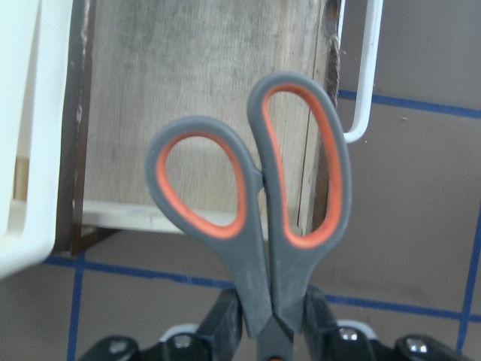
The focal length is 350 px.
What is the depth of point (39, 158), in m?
0.192
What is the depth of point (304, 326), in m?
0.148
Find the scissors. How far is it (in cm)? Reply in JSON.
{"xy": [271, 291], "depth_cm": 14.6}
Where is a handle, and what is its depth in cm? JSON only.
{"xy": [237, 242], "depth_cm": 13.8}
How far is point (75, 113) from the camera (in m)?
0.202
